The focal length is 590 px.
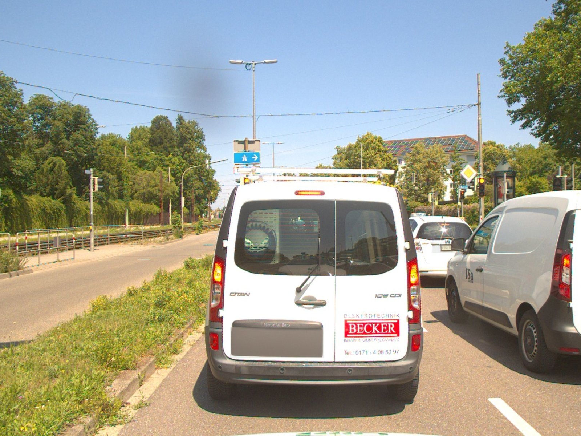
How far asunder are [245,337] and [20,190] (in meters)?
55.3

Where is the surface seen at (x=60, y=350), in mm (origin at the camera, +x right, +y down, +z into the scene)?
(-2234, 1225, 5792)

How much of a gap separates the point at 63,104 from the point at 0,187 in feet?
86.5

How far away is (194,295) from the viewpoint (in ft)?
31.7

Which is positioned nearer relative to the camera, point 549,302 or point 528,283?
point 549,302

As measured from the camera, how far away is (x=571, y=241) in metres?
5.32

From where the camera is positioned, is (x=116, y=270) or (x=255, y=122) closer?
(x=116, y=270)

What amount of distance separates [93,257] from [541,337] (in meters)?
20.3

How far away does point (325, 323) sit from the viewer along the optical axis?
4.40 metres

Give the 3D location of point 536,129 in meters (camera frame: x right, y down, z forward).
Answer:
(19.45, -6.67, 45.72)

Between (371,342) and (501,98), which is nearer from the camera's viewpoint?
(371,342)

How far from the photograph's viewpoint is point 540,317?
576cm

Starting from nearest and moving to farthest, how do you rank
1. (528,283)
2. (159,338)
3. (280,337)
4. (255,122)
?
(280,337)
(528,283)
(159,338)
(255,122)

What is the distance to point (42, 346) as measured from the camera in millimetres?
5971

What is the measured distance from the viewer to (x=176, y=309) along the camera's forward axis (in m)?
7.96

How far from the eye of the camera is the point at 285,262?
5082 mm

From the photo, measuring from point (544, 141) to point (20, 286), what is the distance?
41038mm

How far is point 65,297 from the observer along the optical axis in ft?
38.0

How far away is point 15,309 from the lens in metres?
10.1

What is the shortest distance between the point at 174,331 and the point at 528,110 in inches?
1646

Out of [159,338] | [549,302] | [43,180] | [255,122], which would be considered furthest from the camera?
[43,180]

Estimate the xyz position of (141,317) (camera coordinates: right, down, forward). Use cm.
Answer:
(-198, 125, 785)

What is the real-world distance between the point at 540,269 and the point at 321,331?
2.71 metres
